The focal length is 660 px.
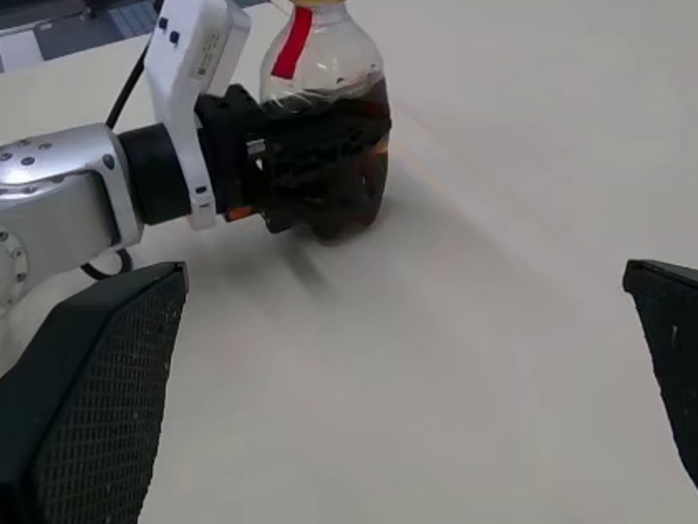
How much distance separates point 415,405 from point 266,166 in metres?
0.14

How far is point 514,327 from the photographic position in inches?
12.84

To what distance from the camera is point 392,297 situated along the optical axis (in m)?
0.35

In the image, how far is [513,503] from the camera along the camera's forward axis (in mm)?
263

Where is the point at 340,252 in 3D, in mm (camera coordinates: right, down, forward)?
(-5, -6, 374)

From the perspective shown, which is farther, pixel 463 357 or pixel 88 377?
pixel 463 357

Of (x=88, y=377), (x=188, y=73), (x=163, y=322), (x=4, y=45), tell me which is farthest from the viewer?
(x=4, y=45)

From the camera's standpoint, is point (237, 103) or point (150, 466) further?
point (237, 103)

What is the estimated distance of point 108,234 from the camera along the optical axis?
0.32 meters

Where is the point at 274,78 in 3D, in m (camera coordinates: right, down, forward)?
(-0.038, -0.094, 0.328)

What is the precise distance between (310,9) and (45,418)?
0.949ft

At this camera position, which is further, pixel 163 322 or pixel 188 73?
pixel 188 73

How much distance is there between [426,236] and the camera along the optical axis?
1.249 ft

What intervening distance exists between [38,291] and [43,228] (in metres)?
0.09

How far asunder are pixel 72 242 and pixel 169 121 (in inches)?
2.85

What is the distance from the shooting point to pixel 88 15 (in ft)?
3.38

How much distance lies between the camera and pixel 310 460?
0.923 ft

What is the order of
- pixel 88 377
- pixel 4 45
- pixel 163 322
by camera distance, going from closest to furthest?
1. pixel 88 377
2. pixel 163 322
3. pixel 4 45

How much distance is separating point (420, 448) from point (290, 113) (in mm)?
170

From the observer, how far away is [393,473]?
0.28m

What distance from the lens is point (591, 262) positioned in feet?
1.17

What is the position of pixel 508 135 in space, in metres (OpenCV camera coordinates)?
(0.111, -0.089, 0.452)

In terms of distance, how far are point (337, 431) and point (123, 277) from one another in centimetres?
21.3
